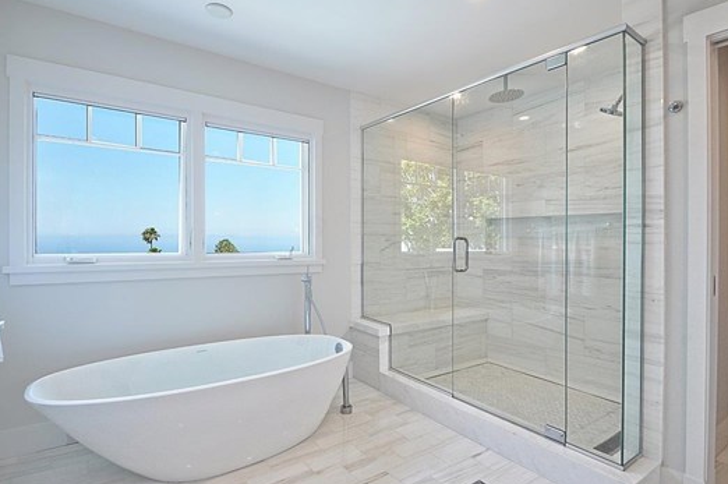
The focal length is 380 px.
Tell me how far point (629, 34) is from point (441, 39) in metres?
1.08

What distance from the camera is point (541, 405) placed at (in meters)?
2.67

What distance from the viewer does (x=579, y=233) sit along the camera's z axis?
116 inches

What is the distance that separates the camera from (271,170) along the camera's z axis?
3093mm

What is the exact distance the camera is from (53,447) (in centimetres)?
213

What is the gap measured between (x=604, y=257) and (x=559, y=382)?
3.63ft

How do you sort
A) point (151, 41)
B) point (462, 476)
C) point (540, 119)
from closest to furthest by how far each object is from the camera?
point (462, 476)
point (151, 41)
point (540, 119)

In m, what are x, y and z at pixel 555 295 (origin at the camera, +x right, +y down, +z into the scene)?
(1.59, 0.44, 3.24)

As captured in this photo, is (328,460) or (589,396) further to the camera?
(589,396)

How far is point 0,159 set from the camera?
1994mm

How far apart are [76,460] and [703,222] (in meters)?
3.41

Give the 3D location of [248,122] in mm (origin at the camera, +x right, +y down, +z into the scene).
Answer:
(-893, -923, 2859)

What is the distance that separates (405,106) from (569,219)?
1.87 meters

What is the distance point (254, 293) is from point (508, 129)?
259 cm

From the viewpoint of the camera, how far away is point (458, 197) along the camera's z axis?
3492mm

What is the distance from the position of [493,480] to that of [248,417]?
50.8 inches

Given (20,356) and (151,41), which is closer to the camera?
(20,356)

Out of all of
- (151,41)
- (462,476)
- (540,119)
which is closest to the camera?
(462,476)

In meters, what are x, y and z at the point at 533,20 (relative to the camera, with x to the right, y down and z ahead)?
(1.02, -1.35, 2.35)

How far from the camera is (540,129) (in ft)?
10.7

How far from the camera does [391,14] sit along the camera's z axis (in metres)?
2.26

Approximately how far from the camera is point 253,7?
7.06 ft

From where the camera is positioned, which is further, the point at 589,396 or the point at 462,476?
the point at 589,396
